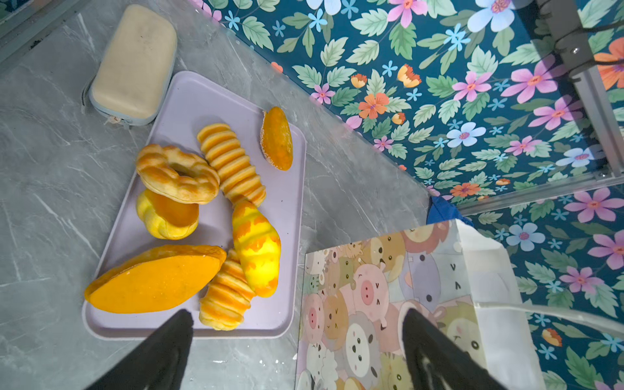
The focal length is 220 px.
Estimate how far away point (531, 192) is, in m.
0.709
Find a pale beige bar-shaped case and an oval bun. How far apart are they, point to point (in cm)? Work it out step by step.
Pale beige bar-shaped case: at (135, 64), depth ~ 30.0 cm
Oval bun: at (277, 138), depth ~ 39.0 cm
Gap in the image plane ~ 20.0 cm
Depth gap = 39.0 - 30.0 = 9.0 cm
Total distance = sqrt(gap in the image plane**2 + depth gap**2) = sqrt(20.0**2 + 9.0**2) = 21.9 cm
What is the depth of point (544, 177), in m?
0.668
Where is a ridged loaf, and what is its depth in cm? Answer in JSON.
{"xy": [233, 163], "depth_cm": 34.0}
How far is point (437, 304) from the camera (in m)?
0.201
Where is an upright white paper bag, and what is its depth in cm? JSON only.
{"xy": [371, 304], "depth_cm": 26.2}
